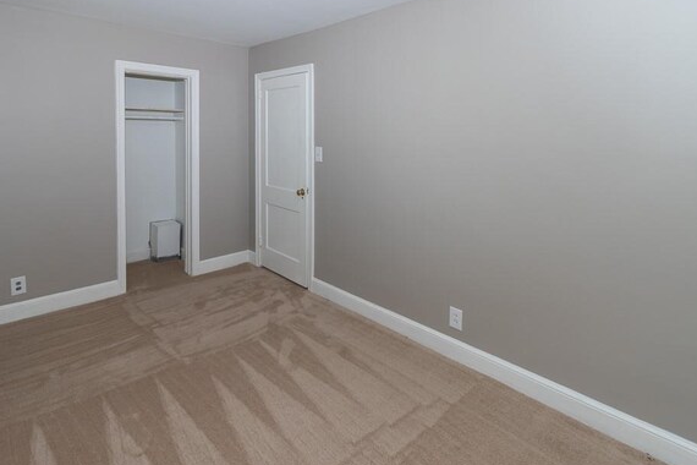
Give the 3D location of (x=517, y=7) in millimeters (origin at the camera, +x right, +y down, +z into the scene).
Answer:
(906, -1201, 2279)

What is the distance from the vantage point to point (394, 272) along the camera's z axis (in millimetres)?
3182

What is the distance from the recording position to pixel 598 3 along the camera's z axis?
6.55 feet

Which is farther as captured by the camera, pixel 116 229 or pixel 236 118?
pixel 236 118

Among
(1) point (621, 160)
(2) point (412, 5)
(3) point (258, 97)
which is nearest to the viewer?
(1) point (621, 160)

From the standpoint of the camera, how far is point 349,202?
347 centimetres

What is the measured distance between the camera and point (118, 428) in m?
2.10

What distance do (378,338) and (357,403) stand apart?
77cm

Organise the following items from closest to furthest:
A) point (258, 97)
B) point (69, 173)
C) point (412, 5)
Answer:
point (412, 5) → point (69, 173) → point (258, 97)

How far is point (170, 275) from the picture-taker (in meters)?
4.29

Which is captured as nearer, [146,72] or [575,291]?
[575,291]

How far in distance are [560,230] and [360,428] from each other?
4.74 feet

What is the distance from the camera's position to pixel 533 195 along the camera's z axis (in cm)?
234

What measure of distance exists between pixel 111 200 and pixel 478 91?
10.1 feet

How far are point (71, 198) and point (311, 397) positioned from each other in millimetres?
2568

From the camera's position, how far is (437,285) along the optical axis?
9.51 feet

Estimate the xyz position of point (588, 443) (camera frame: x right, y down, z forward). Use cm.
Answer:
(116, 101, 210)

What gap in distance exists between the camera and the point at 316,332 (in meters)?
3.17

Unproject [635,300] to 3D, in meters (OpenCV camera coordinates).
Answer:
(1.35, 0.32, 2.04)

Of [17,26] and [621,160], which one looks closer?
[621,160]

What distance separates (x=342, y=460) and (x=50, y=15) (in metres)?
3.64

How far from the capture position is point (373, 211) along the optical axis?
10.8 feet

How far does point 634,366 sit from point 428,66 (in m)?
2.02
